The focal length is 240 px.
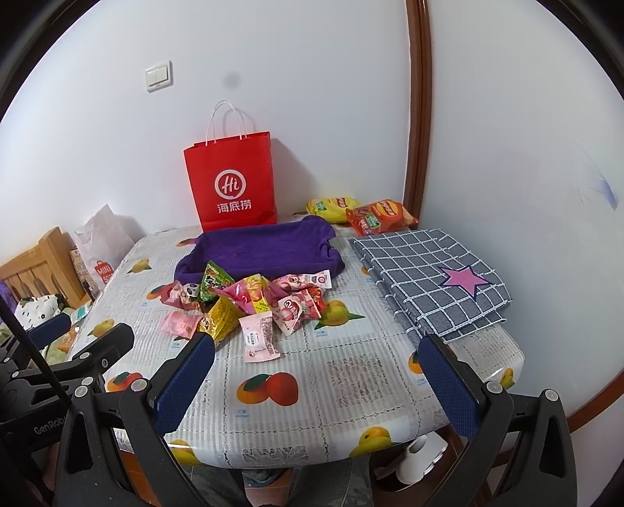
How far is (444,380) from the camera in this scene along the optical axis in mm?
80

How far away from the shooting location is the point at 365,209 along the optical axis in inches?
25.46

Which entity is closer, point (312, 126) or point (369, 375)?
point (369, 375)

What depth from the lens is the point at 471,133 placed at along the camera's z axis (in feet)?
1.515

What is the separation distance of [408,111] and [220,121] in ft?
1.972

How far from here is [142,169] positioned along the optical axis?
589 millimetres

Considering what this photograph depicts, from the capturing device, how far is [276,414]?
0.261 metres

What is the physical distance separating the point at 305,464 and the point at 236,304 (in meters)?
0.265

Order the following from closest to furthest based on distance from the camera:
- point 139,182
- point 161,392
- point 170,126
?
point 161,392, point 170,126, point 139,182

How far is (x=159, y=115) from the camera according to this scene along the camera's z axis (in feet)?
1.653

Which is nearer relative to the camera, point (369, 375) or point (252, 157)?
point (369, 375)

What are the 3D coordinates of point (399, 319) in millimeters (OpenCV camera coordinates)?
(138, 89, 378)

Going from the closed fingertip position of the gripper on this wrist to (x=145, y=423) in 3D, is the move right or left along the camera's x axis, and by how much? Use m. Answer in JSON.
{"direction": "left", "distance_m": 0.051}

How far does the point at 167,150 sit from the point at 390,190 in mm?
775

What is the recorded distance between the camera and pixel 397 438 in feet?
0.775

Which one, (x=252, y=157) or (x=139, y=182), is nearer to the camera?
(x=252, y=157)

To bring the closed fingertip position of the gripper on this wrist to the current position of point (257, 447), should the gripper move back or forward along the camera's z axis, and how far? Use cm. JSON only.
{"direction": "forward", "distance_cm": 9.1}

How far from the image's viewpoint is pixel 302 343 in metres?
0.355

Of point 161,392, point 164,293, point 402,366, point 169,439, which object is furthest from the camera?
point 164,293

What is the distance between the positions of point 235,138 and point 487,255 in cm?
72.9

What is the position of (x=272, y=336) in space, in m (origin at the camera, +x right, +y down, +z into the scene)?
(-0.070, 0.110, 0.362)

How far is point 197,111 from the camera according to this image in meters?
0.534

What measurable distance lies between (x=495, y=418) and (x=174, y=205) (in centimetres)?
87.9

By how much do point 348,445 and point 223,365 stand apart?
0.689 ft

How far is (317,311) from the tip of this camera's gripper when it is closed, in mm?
263

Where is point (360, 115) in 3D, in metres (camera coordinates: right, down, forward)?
(0.135, -0.471, 0.636)

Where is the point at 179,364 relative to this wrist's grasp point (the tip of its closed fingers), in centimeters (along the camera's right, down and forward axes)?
(-5.5, 0.2, -5.1)
